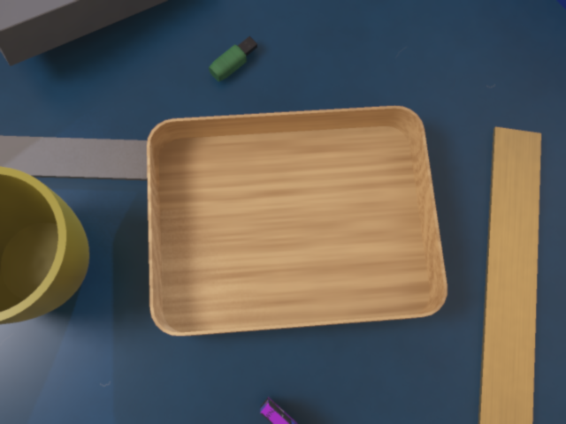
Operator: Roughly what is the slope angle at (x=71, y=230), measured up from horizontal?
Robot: 89°
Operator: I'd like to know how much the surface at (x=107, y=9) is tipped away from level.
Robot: 90°
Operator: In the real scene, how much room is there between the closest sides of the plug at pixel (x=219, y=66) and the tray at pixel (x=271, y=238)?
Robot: 3.7 centimeters
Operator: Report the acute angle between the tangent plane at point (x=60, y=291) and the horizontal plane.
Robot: 86°
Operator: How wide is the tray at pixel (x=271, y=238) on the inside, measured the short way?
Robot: 12.7 centimeters
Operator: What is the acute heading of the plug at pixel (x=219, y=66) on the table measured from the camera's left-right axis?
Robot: 43°
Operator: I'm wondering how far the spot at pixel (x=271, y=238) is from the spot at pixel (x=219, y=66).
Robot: 12.0 centimeters
